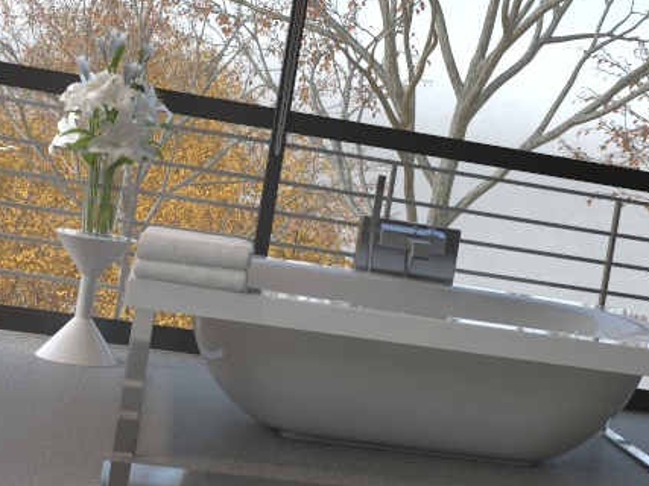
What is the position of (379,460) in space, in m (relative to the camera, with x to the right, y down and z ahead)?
(0.17, 0.69, 4.27)

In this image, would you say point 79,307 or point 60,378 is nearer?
point 60,378

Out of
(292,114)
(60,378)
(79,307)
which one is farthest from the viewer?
(292,114)

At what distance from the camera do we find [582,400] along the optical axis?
427 centimetres

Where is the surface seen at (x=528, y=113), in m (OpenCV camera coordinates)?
(1.15, -0.74, 7.56)

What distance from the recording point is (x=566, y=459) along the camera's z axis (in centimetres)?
471

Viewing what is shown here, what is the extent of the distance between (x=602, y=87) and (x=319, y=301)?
4210mm

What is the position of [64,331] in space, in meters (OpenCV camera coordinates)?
(-0.97, 0.33, 5.23)

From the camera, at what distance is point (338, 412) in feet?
14.0

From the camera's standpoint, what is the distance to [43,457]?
3.73 meters

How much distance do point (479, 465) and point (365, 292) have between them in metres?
0.91

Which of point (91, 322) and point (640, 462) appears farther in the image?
point (91, 322)

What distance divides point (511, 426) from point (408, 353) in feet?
1.48

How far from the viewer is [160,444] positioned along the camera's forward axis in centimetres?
408

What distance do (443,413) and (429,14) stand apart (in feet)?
12.3

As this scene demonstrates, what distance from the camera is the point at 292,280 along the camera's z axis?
5017 mm

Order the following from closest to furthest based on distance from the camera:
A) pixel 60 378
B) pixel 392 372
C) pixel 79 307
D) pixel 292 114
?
pixel 392 372 → pixel 60 378 → pixel 79 307 → pixel 292 114

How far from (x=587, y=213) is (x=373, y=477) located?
12.8 feet

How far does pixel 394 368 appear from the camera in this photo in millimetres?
4167

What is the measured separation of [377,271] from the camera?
5.29 meters

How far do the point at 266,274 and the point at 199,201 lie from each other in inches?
160

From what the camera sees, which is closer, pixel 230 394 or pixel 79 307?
pixel 230 394

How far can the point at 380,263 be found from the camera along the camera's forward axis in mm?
5292
